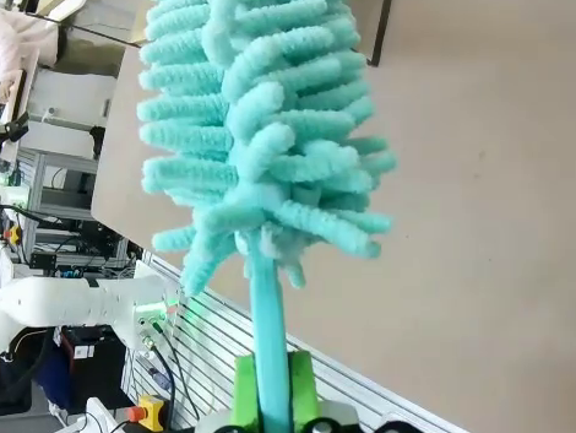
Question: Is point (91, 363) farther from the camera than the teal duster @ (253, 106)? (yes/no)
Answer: Yes.

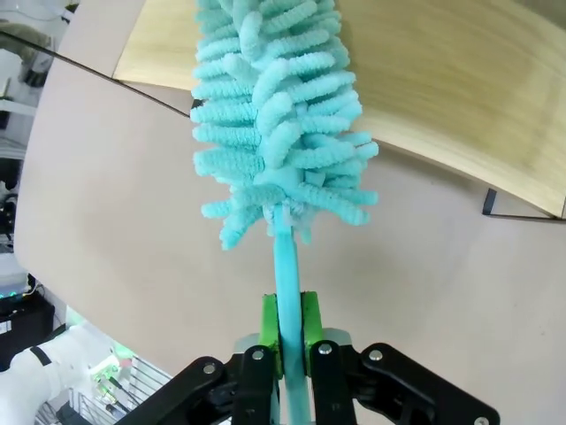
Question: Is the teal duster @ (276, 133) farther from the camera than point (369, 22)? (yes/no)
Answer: No.

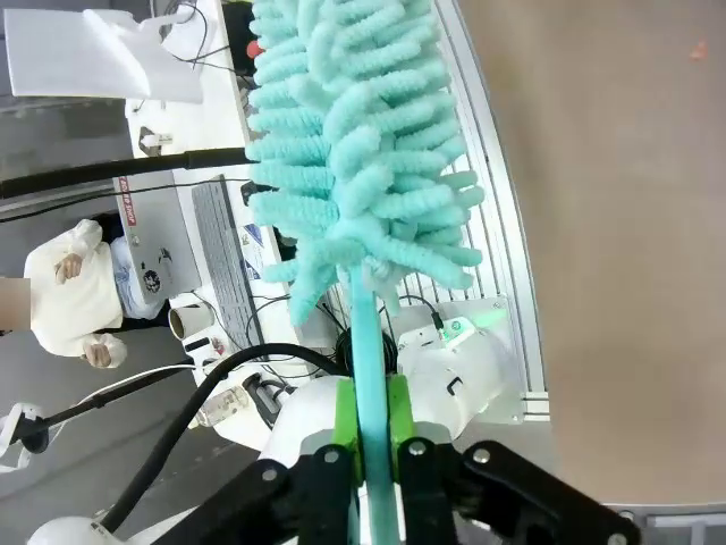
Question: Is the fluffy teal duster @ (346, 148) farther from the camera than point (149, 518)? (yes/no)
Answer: No.

